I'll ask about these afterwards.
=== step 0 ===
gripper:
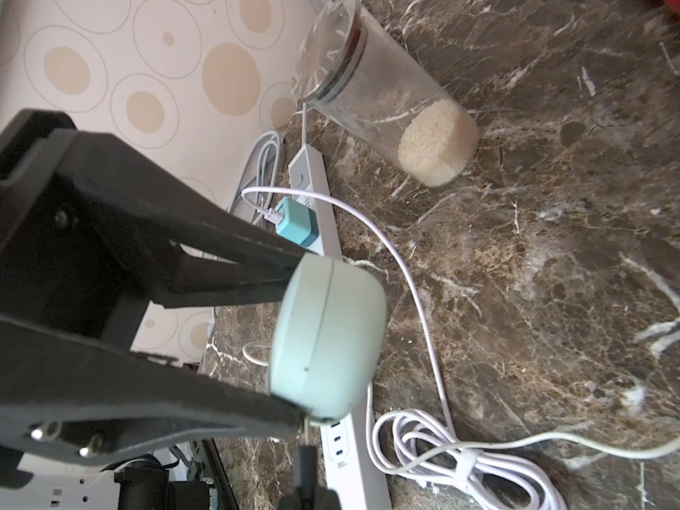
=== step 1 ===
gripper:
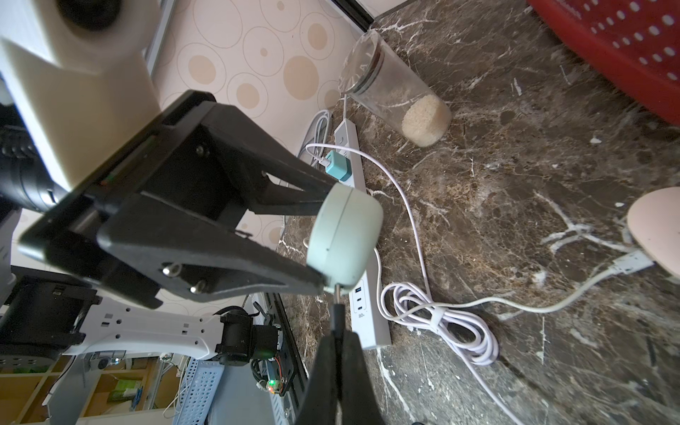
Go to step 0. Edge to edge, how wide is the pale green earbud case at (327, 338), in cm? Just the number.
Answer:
2.6
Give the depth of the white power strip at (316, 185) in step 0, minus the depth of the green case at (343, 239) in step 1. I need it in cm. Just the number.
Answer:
38.5
